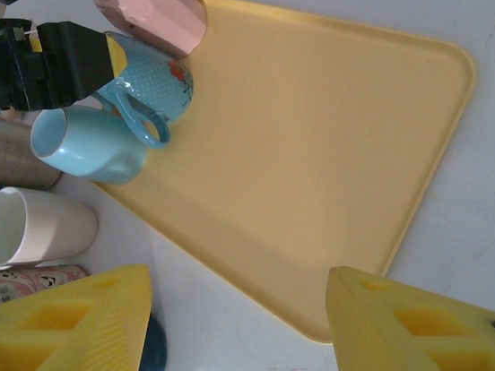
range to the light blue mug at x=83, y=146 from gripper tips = 30.2 cm
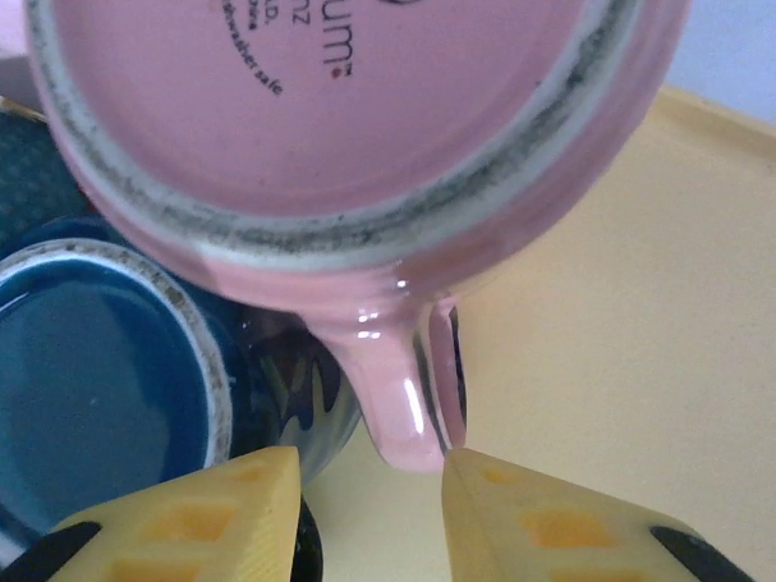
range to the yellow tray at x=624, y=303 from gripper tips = 10.5 cm
